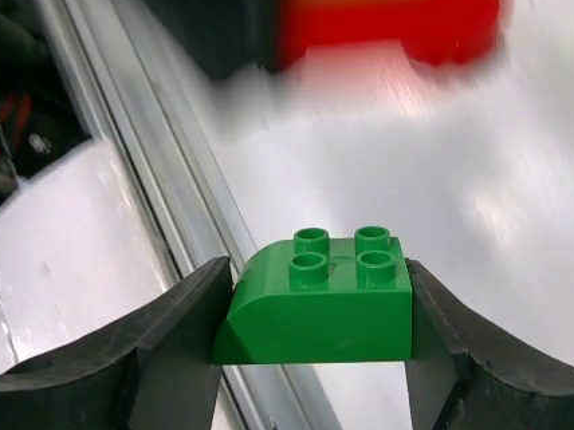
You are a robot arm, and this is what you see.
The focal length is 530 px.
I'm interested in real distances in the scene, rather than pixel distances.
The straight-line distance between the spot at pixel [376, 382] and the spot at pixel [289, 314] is 22.9 centimeters.
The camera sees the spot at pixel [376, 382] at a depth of 32.6 centimeters.
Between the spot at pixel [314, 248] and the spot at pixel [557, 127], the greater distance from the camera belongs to the spot at pixel [557, 127].
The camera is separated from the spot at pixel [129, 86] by 43.6 centimeters.
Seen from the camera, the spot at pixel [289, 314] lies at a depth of 11.9 centimeters.
